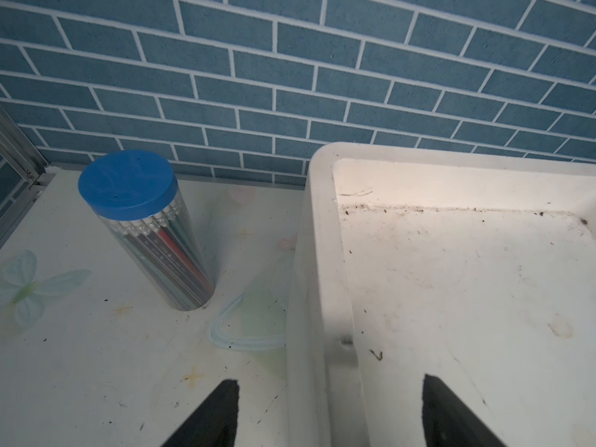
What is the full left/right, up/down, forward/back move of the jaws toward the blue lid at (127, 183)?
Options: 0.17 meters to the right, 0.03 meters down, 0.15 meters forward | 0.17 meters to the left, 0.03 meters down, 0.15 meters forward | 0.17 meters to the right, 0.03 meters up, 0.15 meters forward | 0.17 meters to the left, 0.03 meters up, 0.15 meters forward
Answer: 0.17 meters to the left, 0.03 meters up, 0.15 meters forward
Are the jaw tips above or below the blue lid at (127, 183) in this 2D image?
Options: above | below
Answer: below
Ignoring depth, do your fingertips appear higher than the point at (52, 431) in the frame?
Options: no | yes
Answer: yes
